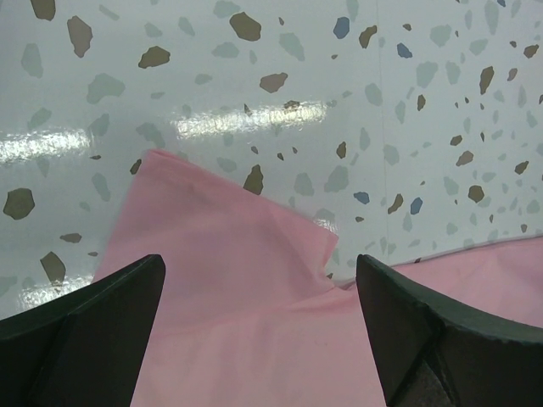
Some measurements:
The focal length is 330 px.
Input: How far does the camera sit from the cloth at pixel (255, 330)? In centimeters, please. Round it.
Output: Roughly 25 centimeters
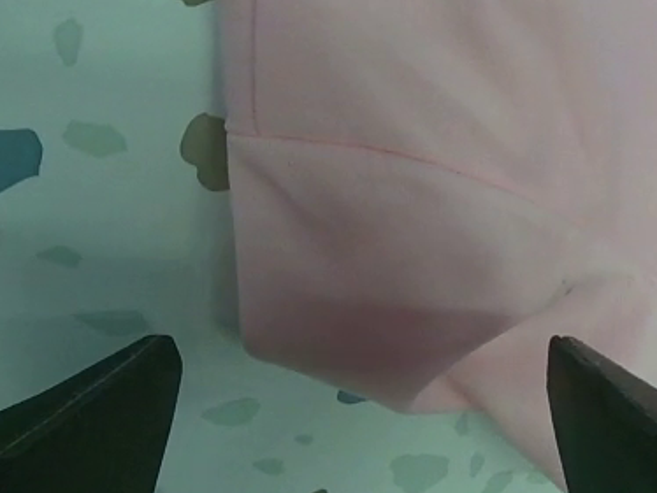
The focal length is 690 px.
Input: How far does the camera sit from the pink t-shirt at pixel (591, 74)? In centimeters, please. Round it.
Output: Roughly 18 centimeters
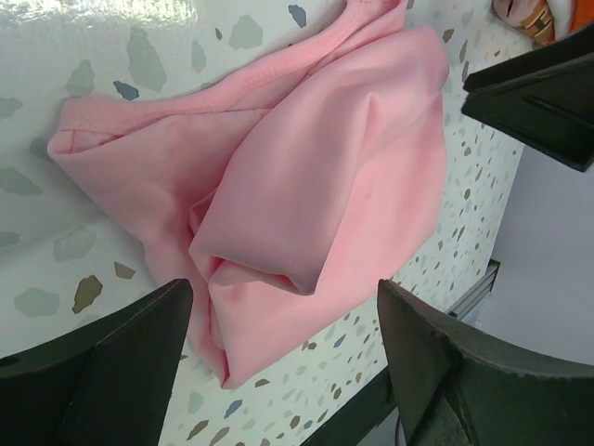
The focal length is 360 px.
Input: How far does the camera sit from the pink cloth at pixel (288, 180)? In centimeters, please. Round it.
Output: Roughly 18 centimeters
